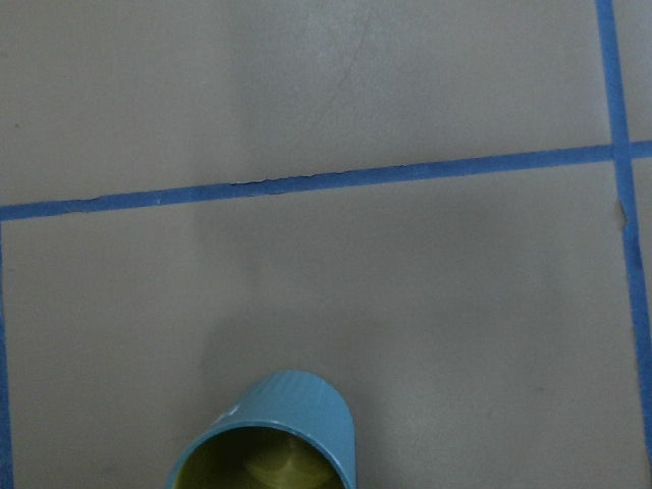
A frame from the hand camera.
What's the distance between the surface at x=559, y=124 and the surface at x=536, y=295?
Close to 4 inches.
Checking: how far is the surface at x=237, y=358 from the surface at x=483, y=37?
Around 10 inches, point to point.
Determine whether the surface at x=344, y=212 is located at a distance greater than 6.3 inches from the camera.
Yes
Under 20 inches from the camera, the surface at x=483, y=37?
Yes
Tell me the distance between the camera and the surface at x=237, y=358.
12 inches from the camera.
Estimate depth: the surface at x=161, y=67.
12 inches or so.
